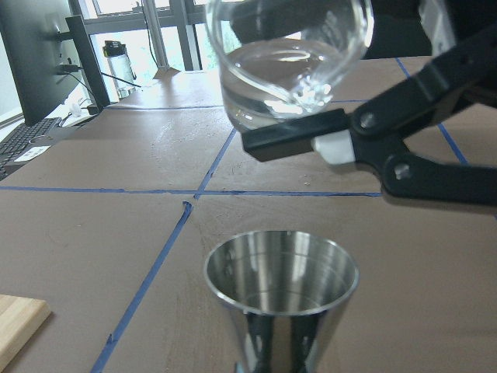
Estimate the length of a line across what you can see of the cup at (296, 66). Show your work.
Actual size ≈ 5.0 cm
Edges: (219, 66), (352, 66)
Size in the image = 352 − 219 = 133 px
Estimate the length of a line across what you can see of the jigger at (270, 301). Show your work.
Actual size ≈ 5.6 cm
Edges: (220, 301), (347, 301)
Size in the image = 347 − 220 = 127 px
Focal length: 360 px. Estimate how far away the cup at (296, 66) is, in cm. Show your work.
Depth = focal length × actual size / size in the image = 360 × 5.0 / 133 = 13.5 cm
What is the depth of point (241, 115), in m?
0.14
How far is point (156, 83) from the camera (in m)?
1.17
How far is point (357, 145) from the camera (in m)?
0.12
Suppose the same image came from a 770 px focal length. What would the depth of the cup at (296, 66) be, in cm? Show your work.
Depth = focal length × actual size / size in the image = 770 × 5.0 / 133 = 28.9 cm
